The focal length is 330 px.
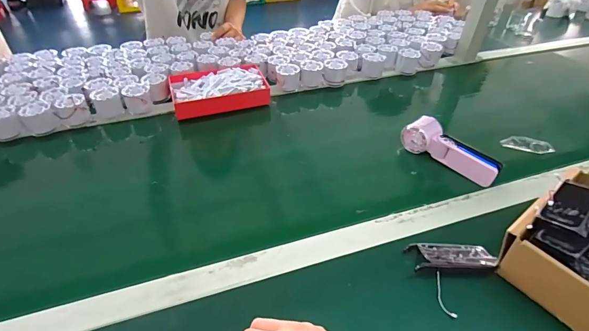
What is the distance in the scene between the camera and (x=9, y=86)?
2.281ft

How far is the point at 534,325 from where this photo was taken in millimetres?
402

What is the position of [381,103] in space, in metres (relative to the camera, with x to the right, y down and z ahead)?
(0.237, -0.173, 0.919)

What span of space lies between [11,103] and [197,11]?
0.625 meters

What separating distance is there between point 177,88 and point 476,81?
0.879 m

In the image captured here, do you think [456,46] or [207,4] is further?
[207,4]

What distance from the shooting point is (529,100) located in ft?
3.374

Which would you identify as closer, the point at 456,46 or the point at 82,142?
the point at 82,142

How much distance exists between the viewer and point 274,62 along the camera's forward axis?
809 millimetres

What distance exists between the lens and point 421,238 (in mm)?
486

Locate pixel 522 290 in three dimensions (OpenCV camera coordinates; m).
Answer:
(0.278, 0.152, 0.429)

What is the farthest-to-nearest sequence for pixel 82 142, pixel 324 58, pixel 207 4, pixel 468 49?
1. pixel 207 4
2. pixel 468 49
3. pixel 324 58
4. pixel 82 142

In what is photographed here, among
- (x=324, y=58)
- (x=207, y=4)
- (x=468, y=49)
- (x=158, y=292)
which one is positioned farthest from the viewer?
(x=207, y=4)

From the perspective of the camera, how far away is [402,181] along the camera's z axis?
106.2 centimetres

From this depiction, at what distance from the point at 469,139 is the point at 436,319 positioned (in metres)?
0.850

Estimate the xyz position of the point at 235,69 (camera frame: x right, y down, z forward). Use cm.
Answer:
(-14.1, -22.6, 76.6)

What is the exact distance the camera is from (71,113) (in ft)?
2.091

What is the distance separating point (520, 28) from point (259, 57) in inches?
37.09

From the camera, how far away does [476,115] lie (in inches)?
42.35

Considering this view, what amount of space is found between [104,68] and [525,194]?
89.7cm

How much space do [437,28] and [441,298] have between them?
858 millimetres

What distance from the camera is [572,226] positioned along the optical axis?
0.396 m

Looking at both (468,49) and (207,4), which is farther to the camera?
(207,4)
